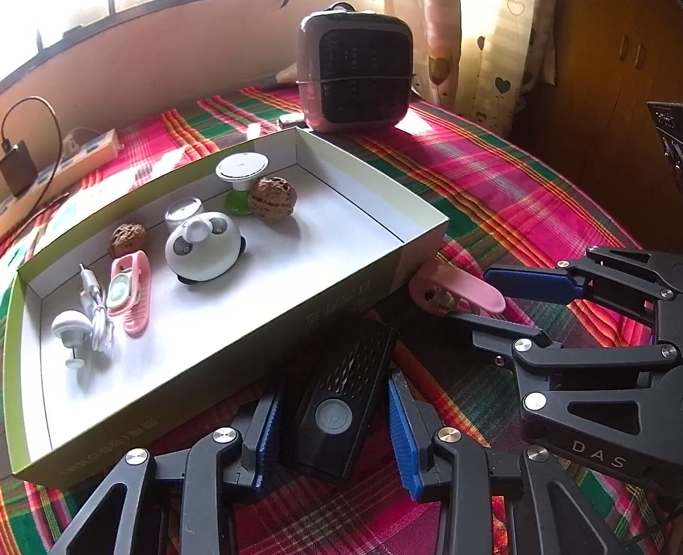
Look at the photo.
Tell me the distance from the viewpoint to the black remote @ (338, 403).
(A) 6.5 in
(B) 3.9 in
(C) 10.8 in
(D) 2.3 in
B

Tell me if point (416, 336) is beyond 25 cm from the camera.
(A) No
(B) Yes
A

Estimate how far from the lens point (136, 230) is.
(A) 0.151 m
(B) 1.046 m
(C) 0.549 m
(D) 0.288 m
A

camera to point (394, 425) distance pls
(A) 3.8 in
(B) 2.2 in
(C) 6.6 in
A

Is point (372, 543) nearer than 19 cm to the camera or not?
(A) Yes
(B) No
A

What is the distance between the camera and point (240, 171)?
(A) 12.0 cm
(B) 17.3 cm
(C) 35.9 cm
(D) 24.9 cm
B

